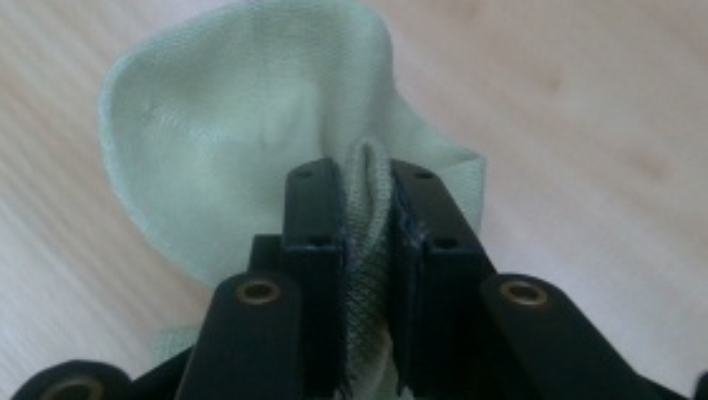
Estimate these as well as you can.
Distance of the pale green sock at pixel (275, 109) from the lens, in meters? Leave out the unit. 0.13
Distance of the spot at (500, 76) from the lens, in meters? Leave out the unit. 0.21
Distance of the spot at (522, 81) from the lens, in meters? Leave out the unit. 0.21
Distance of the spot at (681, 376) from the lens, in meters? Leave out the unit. 0.19
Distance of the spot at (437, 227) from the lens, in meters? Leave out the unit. 0.08
